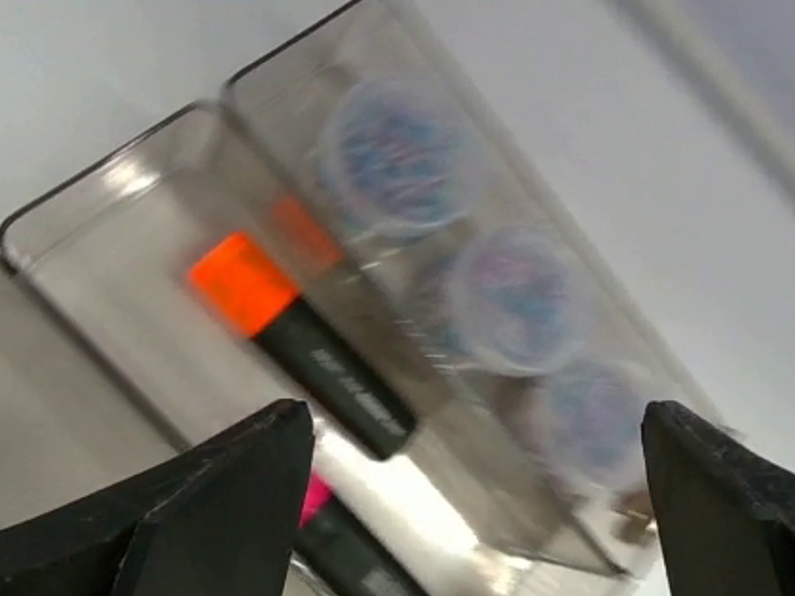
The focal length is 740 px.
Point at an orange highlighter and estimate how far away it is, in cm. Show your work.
Location: (240, 283)
Edges: (210, 253), (402, 445)
Span in the image = sqrt((402 - 210)^2 + (445 - 253)^2) = 272 px
Actual span: about 10.3 cm
Distance from the camera = focal length * actual span / span in the image = 740 * 10.3 / 272 = 28.0 cm
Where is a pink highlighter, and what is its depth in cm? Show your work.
Location: (336, 541)
Edges: (334, 589), (381, 545)
Span in the image = sqrt((381 - 334)^2 + (589 - 545)^2) = 64 px
Actual span: about 2.4 cm
Distance from the camera = focal length * actual span / span in the image = 740 * 2.4 / 64 = 27.8 cm
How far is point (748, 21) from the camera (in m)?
0.42
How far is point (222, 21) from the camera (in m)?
0.30
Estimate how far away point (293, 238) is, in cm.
27.3
